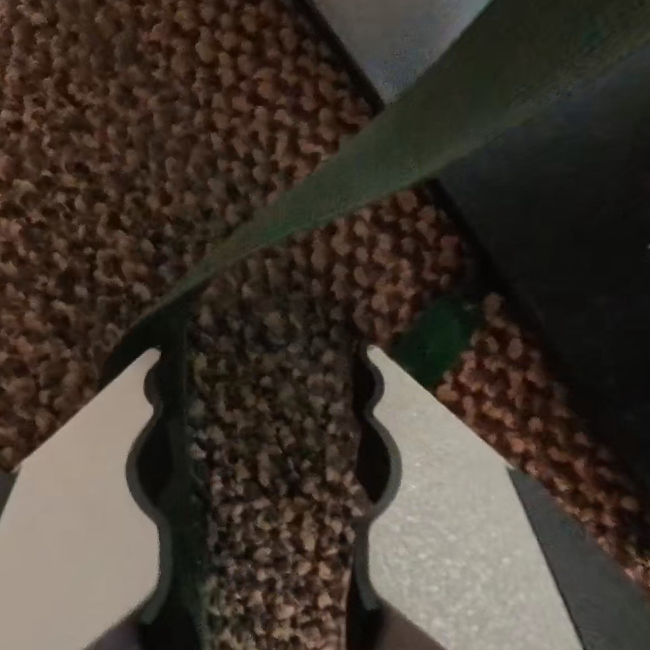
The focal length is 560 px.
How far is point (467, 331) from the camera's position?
16.1 cm

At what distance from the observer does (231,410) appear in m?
0.150

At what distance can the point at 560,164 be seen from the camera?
14.4 cm

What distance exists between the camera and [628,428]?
0.129m

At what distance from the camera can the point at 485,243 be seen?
0.137 meters

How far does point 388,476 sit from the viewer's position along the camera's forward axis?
9.7cm

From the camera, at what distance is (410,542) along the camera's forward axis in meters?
0.078

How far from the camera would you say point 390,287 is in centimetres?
16.3

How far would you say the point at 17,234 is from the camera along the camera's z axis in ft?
0.517
